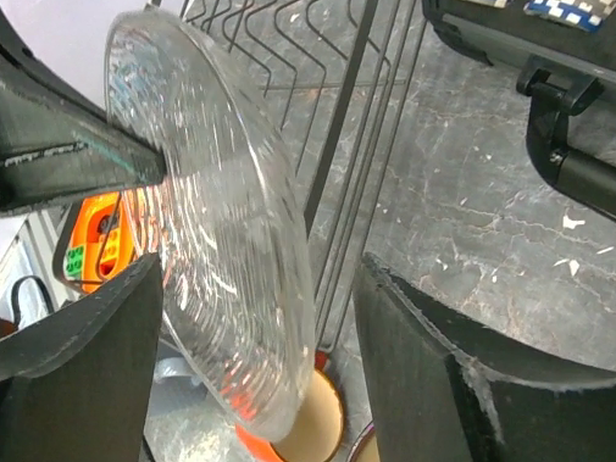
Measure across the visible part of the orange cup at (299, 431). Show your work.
True size ~ 6.2 cm
Opposite edges: (262, 460), (340, 401)
Apparent size = sqrt((340 - 262)**2 + (460 - 401)**2) = 98 px
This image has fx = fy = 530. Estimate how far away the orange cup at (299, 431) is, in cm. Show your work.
Distance = focal length * true size / apparent size = 530 * 6.2 / 98 = 33.5 cm
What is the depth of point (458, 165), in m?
0.347
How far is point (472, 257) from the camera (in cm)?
32.3
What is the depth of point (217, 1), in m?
0.593
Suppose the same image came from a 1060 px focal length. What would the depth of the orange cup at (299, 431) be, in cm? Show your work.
Distance = focal length * true size / apparent size = 1060 * 6.2 / 98 = 67.1 cm
